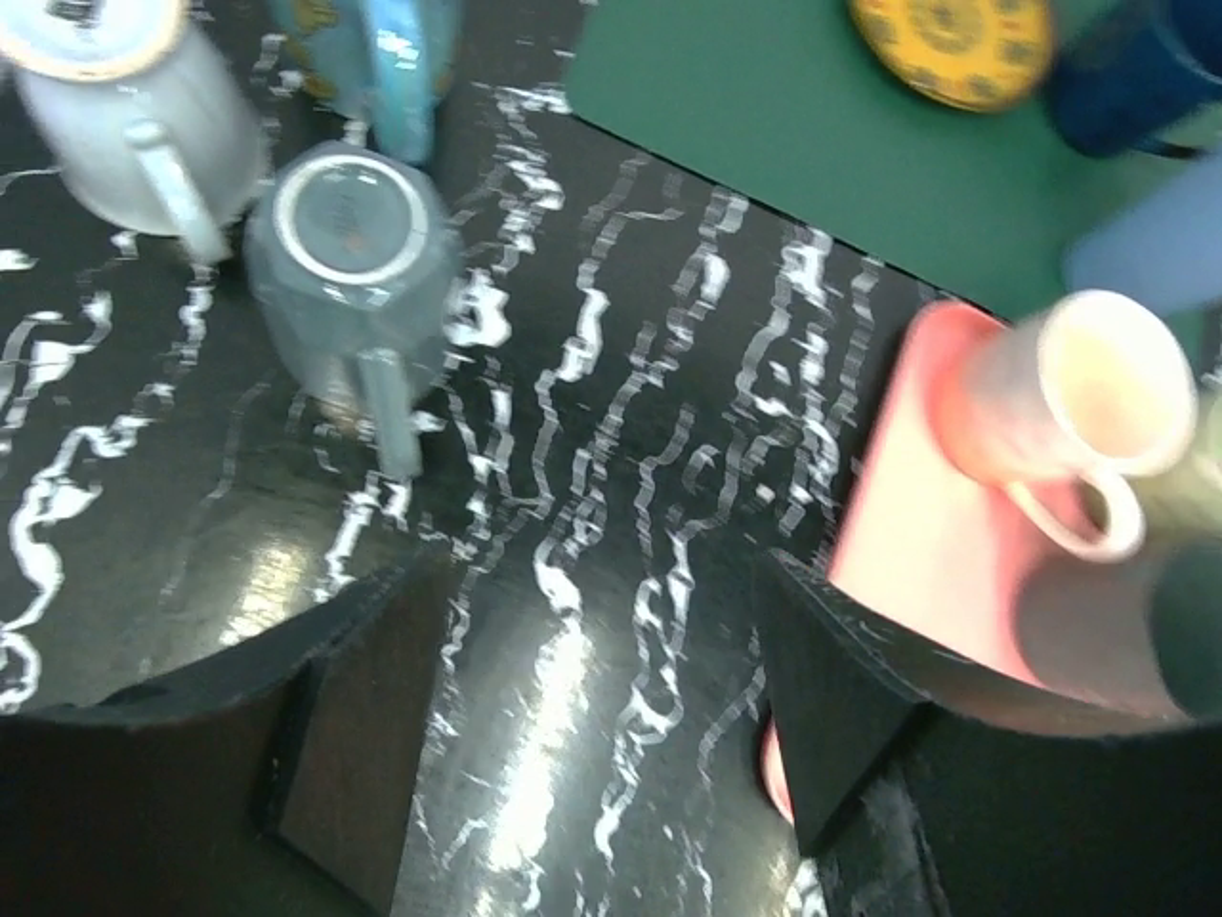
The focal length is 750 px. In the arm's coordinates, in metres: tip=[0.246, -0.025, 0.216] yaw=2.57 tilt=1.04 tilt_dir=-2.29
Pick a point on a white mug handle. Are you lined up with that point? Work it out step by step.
White mug handle: pixel (163, 167)
Where the gripper would land, going straight down: (500, 571)
Error right in the picture ≈ -0.141 m
Error up in the picture ≈ 0.152 m
Picture right, in the arm's axes = (cos(yaw), sin(yaw)) = (cos(2.57), sin(2.57)) = (-0.841, 0.541)
Picture up, in the arm's axes = (-sin(yaw), cos(yaw)) = (-0.541, -0.841)
Move = error right × picture right + error up × picture up = -0.141 × (-0.841, 0.541) + 0.152 × (-0.541, -0.841) = (0.036, -0.204) m
Target = tip + move = (0.246, -0.025) + (0.036, -0.204) = (0.282, -0.229) m
Distance to move = √(0.036² + (-0.204)²) = 0.207 m
Lined up (within 0.02 m)? 0.207 ≥ 0.02, so no
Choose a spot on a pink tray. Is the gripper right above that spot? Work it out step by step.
Pink tray: pixel (936, 553)
Where the gripper would land, going straight down: (500, 571)
Error right in the picture ≈ 0.240 m
Error up in the picture ≈ 0.013 m
Picture right, in the arm's axes = (cos(yaw), sin(yaw)) = (cos(2.57), sin(2.57)) = (-0.841, 0.541)
Picture up, in the arm's axes = (-sin(yaw), cos(yaw)) = (-0.541, -0.841)
Move = error right × picture right + error up × picture up = 0.240 × (-0.841, 0.541) + 0.013 × (-0.541, -0.841) = (-0.209, 0.119) m
Target = tip + move = (0.246, -0.025) + (-0.209, 0.119) = (0.037, 0.094) m
Distance to move = √((-0.209)² + 0.119²) = 0.241 m
Lined up (within 0.02 m)? 0.241 ≥ 0.02, so no
